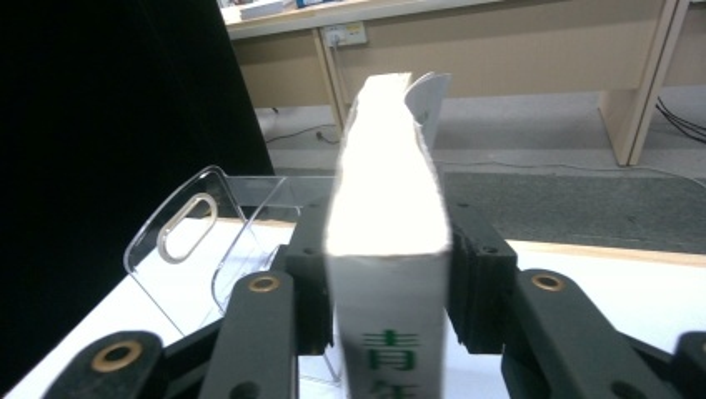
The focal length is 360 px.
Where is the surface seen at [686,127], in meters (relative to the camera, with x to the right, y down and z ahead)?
(1.462, -0.319, 1.573)

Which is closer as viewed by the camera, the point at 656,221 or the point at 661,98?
the point at 656,221

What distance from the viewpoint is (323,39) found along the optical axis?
4.941ft

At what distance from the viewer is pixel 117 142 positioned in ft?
3.975

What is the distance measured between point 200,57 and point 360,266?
1.416 meters

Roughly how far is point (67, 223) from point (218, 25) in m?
0.785

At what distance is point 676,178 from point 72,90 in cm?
208.3

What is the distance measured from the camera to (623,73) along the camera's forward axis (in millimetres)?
1254

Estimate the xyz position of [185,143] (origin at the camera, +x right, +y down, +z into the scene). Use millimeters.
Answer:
(-683, -231, 1479)

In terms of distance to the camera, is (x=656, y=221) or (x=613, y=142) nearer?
(x=656, y=221)

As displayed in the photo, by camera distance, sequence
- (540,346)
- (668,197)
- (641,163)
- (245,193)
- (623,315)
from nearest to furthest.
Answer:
1. (540,346)
2. (623,315)
3. (245,193)
4. (668,197)
5. (641,163)

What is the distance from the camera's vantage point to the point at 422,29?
4.445ft

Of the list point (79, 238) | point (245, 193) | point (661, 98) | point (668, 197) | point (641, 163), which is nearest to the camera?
point (245, 193)

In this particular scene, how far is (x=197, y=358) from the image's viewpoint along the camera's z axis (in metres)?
0.065

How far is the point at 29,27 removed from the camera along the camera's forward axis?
973mm

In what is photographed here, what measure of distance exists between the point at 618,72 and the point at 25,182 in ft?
6.185

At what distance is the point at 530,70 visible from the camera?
52.49 inches

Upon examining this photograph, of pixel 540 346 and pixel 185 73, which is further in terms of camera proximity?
pixel 185 73

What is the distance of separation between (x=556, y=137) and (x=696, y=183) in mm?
546

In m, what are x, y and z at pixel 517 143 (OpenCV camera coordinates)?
(0.791, -0.270, 1.735)

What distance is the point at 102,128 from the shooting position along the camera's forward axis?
3.814 feet

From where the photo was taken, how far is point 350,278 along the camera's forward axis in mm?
74

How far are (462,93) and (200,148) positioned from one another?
1103mm
